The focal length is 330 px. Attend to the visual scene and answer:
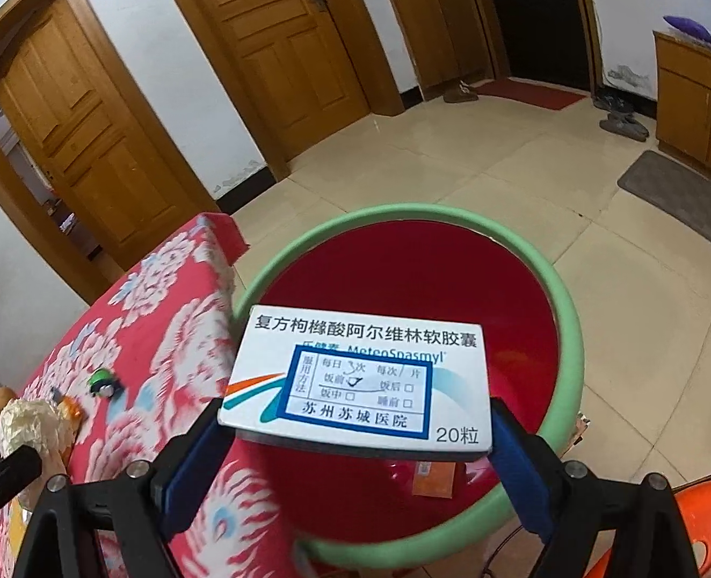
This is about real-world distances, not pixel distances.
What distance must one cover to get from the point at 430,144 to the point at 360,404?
1642 mm

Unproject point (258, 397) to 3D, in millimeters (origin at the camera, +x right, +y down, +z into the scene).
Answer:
(-32, 35, 99)

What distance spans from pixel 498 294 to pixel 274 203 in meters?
1.556

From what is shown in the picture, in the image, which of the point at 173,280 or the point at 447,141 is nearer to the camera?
the point at 173,280

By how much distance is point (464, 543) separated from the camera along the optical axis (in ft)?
0.316

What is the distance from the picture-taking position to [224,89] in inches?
54.18

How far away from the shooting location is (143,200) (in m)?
1.667

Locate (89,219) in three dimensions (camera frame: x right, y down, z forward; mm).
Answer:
(-1730, -492, 1602)

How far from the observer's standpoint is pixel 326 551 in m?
0.113

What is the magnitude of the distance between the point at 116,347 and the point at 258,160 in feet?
5.426

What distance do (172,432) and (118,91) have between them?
194.1cm

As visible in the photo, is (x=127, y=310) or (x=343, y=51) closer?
(x=127, y=310)

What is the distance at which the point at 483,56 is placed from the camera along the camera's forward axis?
1.944m

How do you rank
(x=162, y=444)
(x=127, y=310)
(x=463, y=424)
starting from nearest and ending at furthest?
(x=463, y=424) → (x=162, y=444) → (x=127, y=310)

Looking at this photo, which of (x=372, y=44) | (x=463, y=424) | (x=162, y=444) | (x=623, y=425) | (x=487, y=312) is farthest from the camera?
(x=372, y=44)

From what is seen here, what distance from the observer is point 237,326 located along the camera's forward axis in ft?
0.798

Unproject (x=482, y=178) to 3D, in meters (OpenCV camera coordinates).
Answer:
(0.493, -0.439, 1.172)

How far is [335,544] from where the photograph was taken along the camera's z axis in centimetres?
11.4

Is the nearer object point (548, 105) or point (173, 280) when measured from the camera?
point (173, 280)

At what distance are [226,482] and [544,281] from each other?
0.194m

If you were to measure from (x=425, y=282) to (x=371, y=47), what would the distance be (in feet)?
6.626

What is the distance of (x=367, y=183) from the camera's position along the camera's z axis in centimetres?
142.4

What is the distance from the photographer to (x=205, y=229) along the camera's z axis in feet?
1.141
